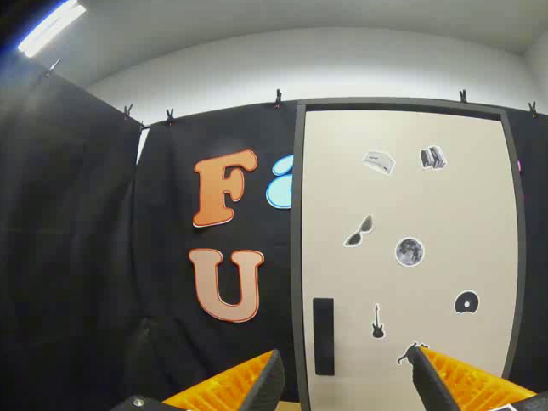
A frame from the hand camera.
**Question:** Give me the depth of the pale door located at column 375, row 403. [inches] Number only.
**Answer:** 12.5

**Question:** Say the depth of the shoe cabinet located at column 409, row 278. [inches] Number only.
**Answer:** 13.7

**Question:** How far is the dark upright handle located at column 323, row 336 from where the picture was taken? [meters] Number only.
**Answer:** 0.352

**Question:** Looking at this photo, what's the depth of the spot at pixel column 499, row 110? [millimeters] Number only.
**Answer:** 360

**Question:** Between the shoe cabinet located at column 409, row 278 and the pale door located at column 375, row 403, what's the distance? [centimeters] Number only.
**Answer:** 25.4

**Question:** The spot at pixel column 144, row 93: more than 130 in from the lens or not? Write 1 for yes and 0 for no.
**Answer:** 0

